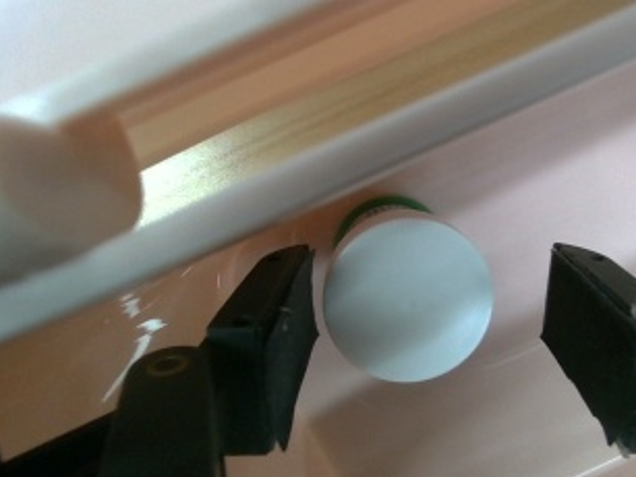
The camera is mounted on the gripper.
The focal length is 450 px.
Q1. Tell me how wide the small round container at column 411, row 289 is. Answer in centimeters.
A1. 3.4 centimeters

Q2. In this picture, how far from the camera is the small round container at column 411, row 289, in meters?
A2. Close to 0.088 meters.

